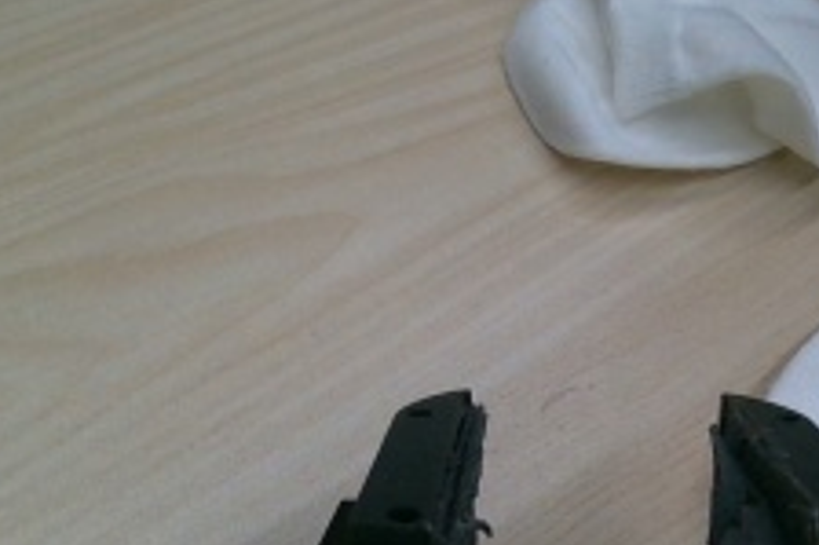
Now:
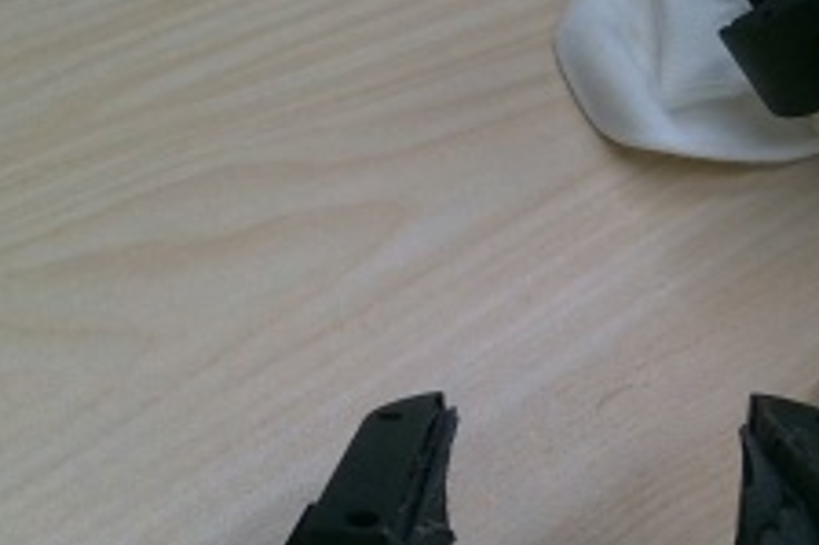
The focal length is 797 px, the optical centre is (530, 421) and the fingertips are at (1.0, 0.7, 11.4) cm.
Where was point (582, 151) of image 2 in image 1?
[528, 162]
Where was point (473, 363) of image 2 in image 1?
[422, 369]
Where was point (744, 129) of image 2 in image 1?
[689, 137]
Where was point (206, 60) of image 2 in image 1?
[160, 76]
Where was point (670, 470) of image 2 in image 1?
[613, 468]
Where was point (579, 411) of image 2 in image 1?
[524, 413]
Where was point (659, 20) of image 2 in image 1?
[606, 32]
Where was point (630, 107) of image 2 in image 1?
[577, 119]
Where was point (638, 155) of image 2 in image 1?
[583, 165]
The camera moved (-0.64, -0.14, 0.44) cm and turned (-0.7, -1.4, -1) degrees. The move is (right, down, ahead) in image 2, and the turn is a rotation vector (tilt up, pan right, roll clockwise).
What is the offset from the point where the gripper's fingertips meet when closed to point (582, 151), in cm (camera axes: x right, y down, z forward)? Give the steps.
Match in image 1: (528, 162)
Lens distortion: small
Corrected for the turn = (528, 162) rotated by (0.7, 1.4, 1) degrees = (552, 151)
Disparity in x = 552 - 582 = -30 px
Pixels from centre = 552 - 530 = 22 px
Depth = (focal length · move right - pixels from centre · move ahead) / disparity = (797 · (-0.64) - 22 · 0.44) / (-30) = (-510.08 - 9.68) / (-30) = -519.76 / (-30) = 17.3 cm
Right of the camera = (x - centre x) · depth / focal length = (582 - 530) · 17.3 / 797 = 1.1 cm
Down from the camera = (y - centre y) · depth / focal length = (151 - 421) · 17.3 / 797 = -5.9 cm
Offset = (right, down, depth) - fingertips = (1.1, -5.9, 17.3) - (1.0, 0.7, 11.4) = (0.1, -6.6, 5.9) cm
Would the fingertips close on that exact spot? no
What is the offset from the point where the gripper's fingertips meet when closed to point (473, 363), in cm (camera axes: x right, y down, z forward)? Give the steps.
Match in image 1: (422, 369)
Lens distortion: small
Corrected for the turn = (422, 369) rotated by (0.7, 1.4, 1) degrees = (443, 358)
Disparity in x = 443 - 473 = -30 px
Pixels from centre = 443 - 530 = -87 px
Depth = (focal length · move right - pixels from centre · move ahead) / disparity = (797 · (-0.64) - (-87) · 0.44) / (-30) = (-510.08 - (-38.28)) / (-30) = -471.8 / (-30) = 15.7 cm
Right of the camera = (x - centre x) · depth / focal length = (473 - 530) · 15.7 / 797 = -1.1 cm
Down from the camera = (y - centre y) · depth / focal length = (363 - 421) · 15.7 / 797 = -1.1 cm
Offset = (right, down, depth) - fingertips = (-1.1, -1.1, 15.7) - (1.0, 0.7, 11.4) = (-2.1, -1.8, 4.3) cm
Would the fingertips close on that exact spot? no
